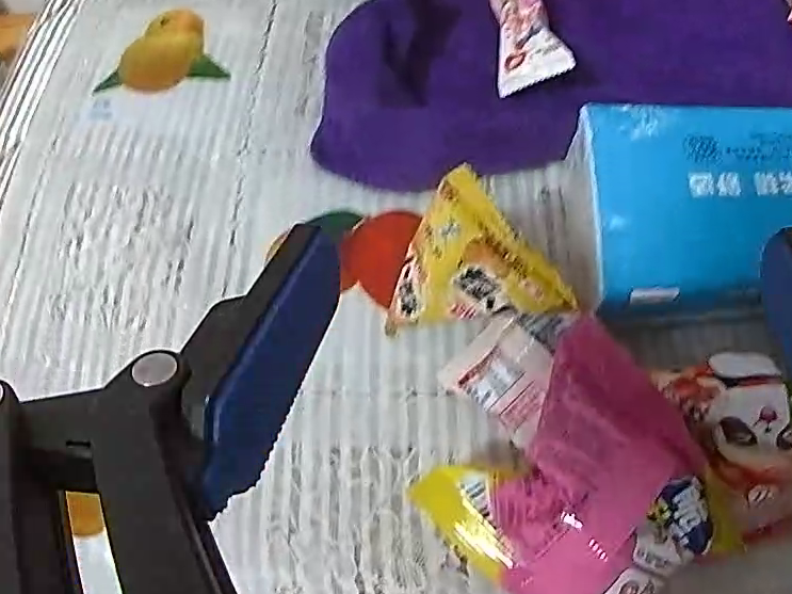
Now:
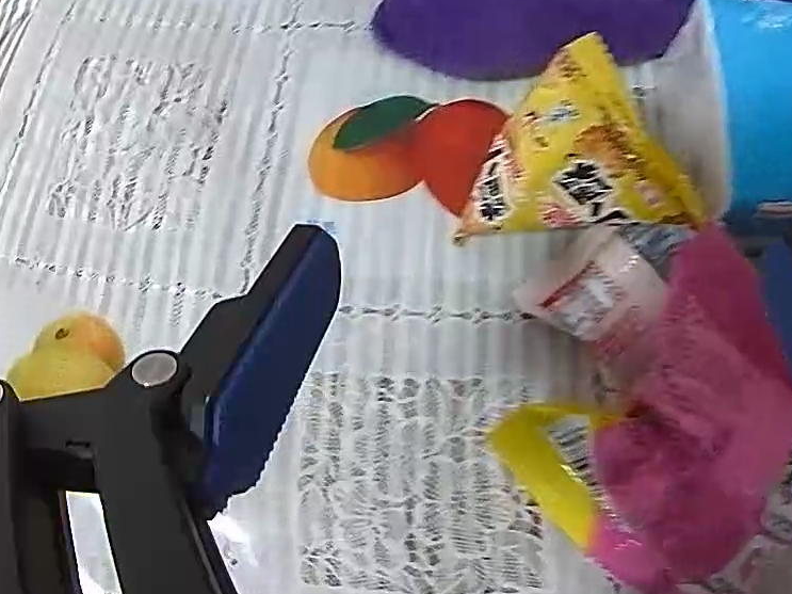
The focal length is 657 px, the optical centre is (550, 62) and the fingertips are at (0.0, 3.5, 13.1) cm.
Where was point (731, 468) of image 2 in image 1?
[604, 517]
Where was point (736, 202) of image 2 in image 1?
[607, 295]
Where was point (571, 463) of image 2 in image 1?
[479, 511]
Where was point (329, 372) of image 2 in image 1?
[290, 443]
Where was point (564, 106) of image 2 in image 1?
[451, 223]
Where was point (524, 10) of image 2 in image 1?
[438, 129]
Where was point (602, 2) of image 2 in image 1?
[510, 115]
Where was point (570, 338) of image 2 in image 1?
[484, 410]
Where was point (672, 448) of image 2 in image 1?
[555, 500]
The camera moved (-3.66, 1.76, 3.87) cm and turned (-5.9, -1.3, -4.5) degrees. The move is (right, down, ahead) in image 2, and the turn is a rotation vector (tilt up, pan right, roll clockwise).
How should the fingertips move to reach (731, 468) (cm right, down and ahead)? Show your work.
In image 1: (604, 517)
Lens distortion: too large to triangulate
Depth ≈ 13.4 cm
Right of the camera ≈ 4.4 cm
Down from the camera ≈ 9.9 cm
Offset = (right, down, depth) − fingertips = (4.4, 9.9, 13.4) − (0.0, 3.5, 13.1) = (4.4, 6.4, 0.3) cm
If I closed now, would that point be between the fingertips? no
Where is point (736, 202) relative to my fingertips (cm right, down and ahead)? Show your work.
In image 1: (607, 295)
Lens distortion: small
Without the rotation = (607, 295) rotated by (5.9, 1.3, 4.5) degrees = (605, 226)
Disparity in x = 605 − 736 = -131 px
Pixels from centre = 605 − 550 = 55 px
Depth = (focal length × move right − pixels from centre × move ahead) ÷ disparity = (657 × (-3.66) − 55 × 3.87) ÷ (-131) = (-2404.62 − 212.85) ÷ (-131) = -2617.47 ÷ (-131) = 20.0 cm
Right of the camera ≈ 5.9 cm
Down from the camera ≈ 4.4 cm
Offset = (right, down, depth) − fingertips = (5.9, 4.4, 20.0) − (0.0, 3.5, 13.1) = (5.9, 0.9, 6.9) cm
If I closed now, would that point be between the fingertips? no
